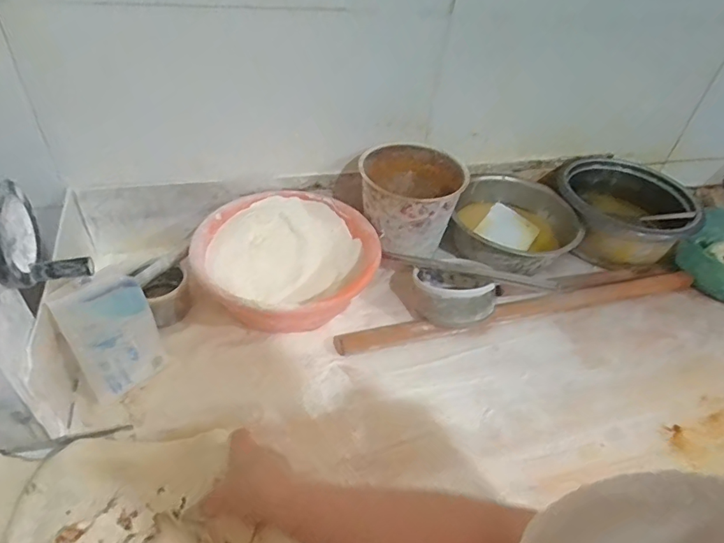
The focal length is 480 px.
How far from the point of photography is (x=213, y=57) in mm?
719

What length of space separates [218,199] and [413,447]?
0.510 metres

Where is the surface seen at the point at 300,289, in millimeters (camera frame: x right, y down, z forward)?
(-101, 29, 793)

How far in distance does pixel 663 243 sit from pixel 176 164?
82.1 centimetres

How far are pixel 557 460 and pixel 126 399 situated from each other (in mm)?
567

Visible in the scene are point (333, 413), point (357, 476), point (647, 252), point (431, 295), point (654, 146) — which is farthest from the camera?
point (654, 146)

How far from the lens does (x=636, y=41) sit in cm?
79.8

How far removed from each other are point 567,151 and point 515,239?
60.5 centimetres

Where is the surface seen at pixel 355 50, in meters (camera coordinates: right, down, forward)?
(-0.010, -0.325, 0.712)

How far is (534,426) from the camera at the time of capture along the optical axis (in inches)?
26.04

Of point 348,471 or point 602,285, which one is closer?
point 348,471

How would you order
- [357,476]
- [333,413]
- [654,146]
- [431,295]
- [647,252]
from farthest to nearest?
1. [654,146]
2. [647,252]
3. [431,295]
4. [333,413]
5. [357,476]

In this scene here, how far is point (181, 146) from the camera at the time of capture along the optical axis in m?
0.774

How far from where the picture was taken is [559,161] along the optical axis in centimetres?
93.9

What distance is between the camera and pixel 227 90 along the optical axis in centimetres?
74.8

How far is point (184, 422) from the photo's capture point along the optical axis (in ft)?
2.063

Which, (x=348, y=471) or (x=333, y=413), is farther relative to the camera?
(x=333, y=413)

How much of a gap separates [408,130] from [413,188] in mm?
98

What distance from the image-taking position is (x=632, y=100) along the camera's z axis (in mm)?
1001

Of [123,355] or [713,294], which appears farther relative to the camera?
[713,294]

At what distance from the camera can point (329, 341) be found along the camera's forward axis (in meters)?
0.752

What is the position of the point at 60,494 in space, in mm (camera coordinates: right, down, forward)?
(-322, 237, 516)

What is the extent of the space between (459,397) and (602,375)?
23.3cm
